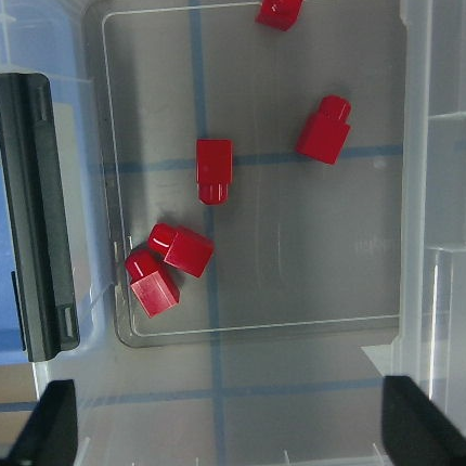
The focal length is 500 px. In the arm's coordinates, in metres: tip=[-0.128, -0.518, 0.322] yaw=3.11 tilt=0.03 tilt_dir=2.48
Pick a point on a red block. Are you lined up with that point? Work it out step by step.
Red block: pixel (188, 251)
Spot straight below the gripper: (195, 226)
Gap right in the picture ≈ -0.008 m
Gap up in the picture ≈ -0.017 m
Picture right, in the arm's axes = (cos(yaw), sin(yaw)) = (cos(3.11), sin(3.11)) = (-1.000, 0.032)
Picture up, in the arm's axes = (-sin(yaw), cos(yaw)) = (-0.032, -1.000)
Move = gap right × picture right + gap up × picture up = -0.008 × (-1.000, 0.032) + (-0.017) × (-0.032, -1.000) = (0.009, 0.017) m
Goal = tip + move = (-0.128, -0.518) + (0.009, 0.017) = (-0.119, -0.501) m
Distance to move = √(0.009² + 0.017²) = 0.019 m
Lined up (within 0.02 m)? 0.019 < 0.02, so yes
